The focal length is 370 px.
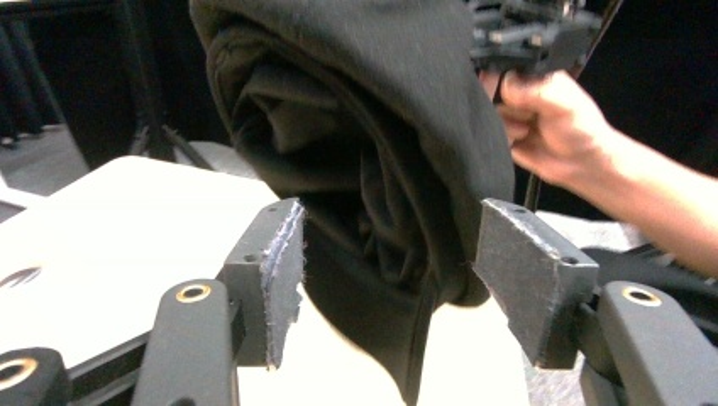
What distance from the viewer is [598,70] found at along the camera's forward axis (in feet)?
3.830

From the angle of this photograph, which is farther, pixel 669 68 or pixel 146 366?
pixel 669 68

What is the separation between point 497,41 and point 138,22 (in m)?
1.379

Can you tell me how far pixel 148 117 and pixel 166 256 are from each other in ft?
3.795

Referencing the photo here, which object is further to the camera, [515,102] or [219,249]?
[219,249]

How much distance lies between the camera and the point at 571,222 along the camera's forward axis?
152.1cm

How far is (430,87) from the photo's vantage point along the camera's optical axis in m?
0.143

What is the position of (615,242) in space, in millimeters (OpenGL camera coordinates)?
(1108, -171, -1577)

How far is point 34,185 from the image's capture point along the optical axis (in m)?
1.584

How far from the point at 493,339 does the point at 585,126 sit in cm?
22.0

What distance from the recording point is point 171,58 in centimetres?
146.0

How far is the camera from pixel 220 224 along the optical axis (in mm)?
471

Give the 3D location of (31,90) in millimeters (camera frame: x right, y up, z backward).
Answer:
(-1677, 578, -1867)

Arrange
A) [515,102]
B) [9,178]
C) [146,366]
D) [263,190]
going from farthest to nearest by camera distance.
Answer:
1. [9,178]
2. [263,190]
3. [515,102]
4. [146,366]

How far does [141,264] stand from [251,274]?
1.317 feet

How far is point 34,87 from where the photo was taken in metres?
1.865

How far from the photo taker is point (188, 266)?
1.339ft

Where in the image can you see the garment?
(364, 127)
